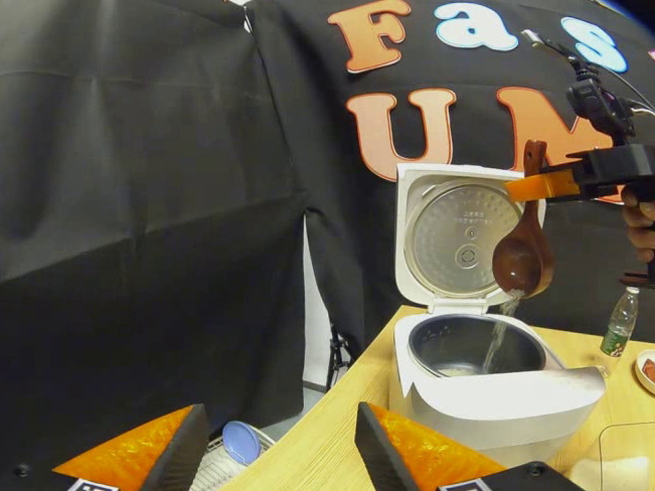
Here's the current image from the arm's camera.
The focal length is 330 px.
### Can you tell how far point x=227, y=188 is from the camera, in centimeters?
approx. 77.0 cm

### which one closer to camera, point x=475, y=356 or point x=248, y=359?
point x=475, y=356

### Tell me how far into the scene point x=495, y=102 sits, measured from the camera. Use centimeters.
approx. 68.9 cm

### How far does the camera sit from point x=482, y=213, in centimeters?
approx. 45.7 cm

